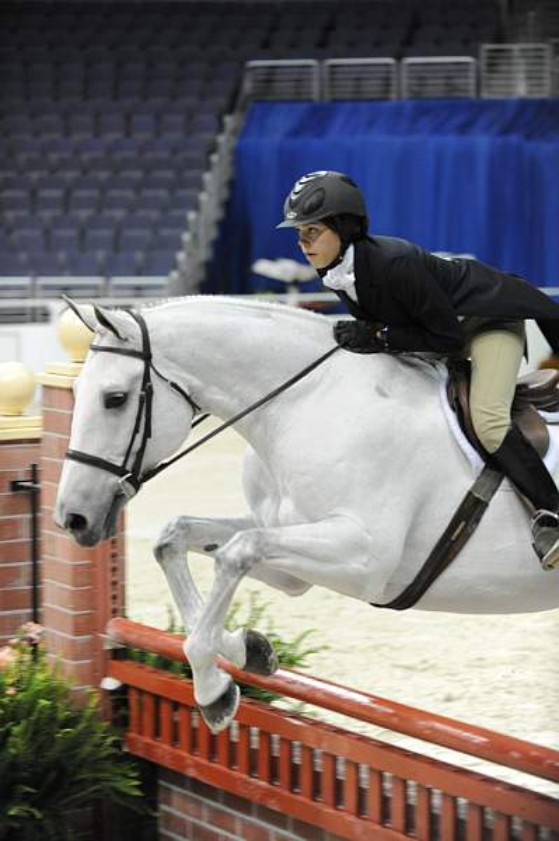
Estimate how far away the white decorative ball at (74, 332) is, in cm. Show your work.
Opposite edges: (58, 318), (86, 355)
Real size ≈ 12.0 cm
Size in the image = √((86 - 58)² + (355 - 318)²) = 46 px
Focal length ≈ 2850 px
Depth = focal length · real size / size in the image = 2850 · 12.0 / 46 = 743.5 cm
